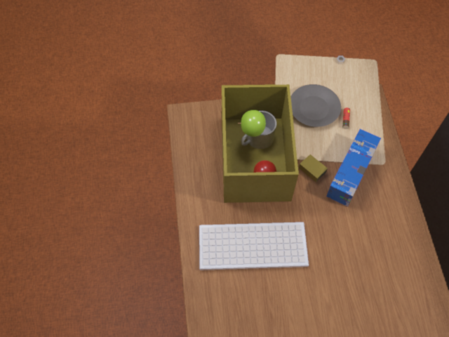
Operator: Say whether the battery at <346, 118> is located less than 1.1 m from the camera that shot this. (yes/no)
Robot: no
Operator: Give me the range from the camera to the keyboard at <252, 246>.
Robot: 1.52 m
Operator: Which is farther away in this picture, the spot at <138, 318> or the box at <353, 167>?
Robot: the spot at <138, 318>
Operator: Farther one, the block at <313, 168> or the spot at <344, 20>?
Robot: the spot at <344, 20>
